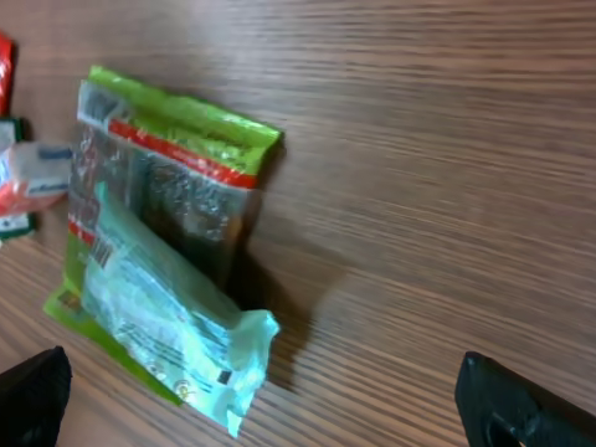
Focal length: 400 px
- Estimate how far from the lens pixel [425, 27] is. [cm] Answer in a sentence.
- Pixel [425, 27] appears at a camera distance of 16.0 centimeters.
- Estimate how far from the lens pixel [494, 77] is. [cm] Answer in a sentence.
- Pixel [494, 77] appears at a camera distance of 15.2 centimeters.
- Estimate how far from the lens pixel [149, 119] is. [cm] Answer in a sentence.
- Pixel [149, 119] appears at a camera distance of 21.6 centimeters.
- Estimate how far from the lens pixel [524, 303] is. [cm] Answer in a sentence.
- Pixel [524, 303] appears at a camera distance of 16.0 centimeters.
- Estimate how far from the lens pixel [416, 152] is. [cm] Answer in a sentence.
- Pixel [416, 152] appears at a camera distance of 16.9 centimeters.
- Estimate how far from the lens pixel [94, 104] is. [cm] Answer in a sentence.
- Pixel [94, 104] appears at a camera distance of 23.2 centimeters.
